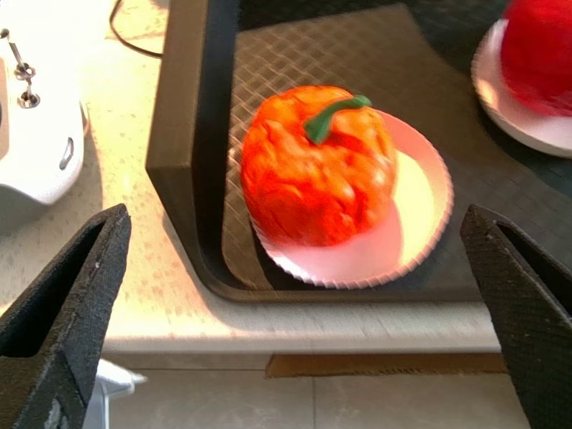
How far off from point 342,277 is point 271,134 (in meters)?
0.075

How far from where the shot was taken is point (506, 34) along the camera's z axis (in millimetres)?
241

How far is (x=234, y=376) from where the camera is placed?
40.13 inches

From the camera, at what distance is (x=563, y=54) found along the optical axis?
21.4cm

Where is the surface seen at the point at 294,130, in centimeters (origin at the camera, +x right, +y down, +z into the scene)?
(0.3, -3.7, 20.5)

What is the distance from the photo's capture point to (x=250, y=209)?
0.222m

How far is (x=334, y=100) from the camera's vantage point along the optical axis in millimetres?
205

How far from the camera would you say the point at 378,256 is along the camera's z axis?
8.94 inches

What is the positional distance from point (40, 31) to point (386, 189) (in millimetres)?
206

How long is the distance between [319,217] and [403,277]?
0.193 ft

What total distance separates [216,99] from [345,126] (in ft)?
0.317

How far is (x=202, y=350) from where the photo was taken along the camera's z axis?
24.0cm

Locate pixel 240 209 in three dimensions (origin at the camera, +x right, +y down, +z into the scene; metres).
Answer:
(-0.026, -0.003, 0.261)

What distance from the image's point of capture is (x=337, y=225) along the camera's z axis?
208 mm

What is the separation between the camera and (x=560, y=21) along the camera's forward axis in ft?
0.686

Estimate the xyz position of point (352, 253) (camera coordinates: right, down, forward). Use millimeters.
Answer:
(32, 19, 228)
